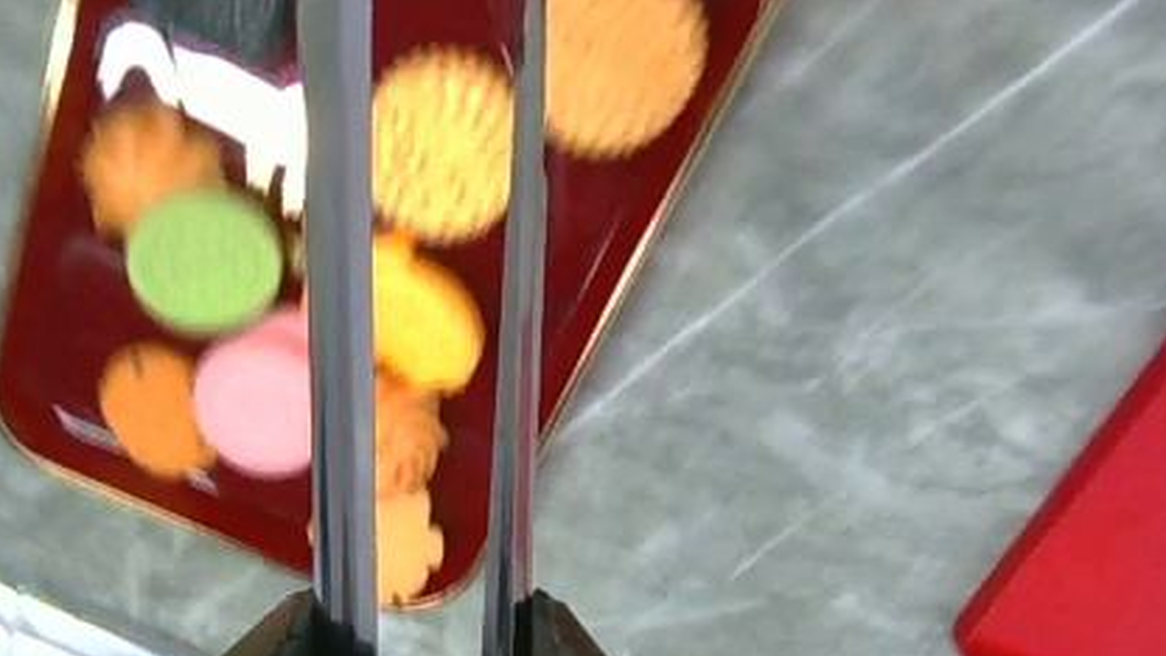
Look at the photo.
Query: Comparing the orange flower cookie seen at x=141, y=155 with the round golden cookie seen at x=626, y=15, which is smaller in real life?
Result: orange flower cookie
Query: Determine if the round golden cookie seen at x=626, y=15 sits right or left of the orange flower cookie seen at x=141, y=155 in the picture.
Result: right
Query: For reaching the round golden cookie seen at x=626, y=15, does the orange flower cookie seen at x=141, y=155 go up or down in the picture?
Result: up
